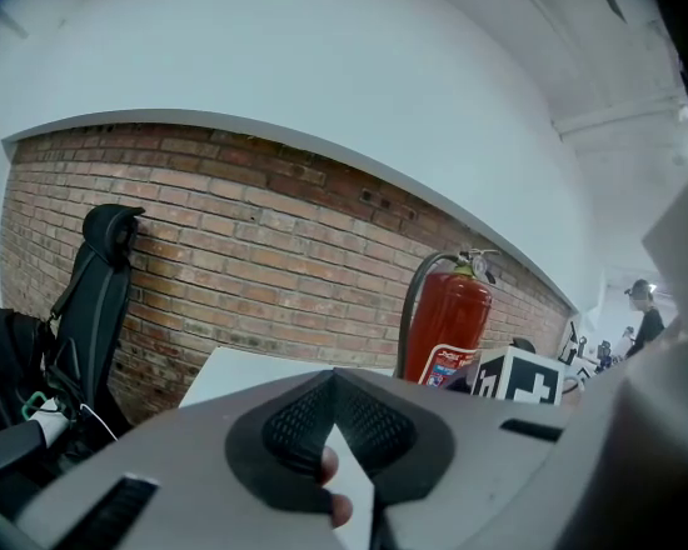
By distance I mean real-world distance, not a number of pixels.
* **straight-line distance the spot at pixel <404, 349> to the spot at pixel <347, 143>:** 19.9 inches.
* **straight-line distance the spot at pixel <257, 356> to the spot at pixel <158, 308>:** 15.3 inches.
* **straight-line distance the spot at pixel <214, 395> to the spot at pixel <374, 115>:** 33.6 inches.
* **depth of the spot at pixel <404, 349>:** 10.4 inches.
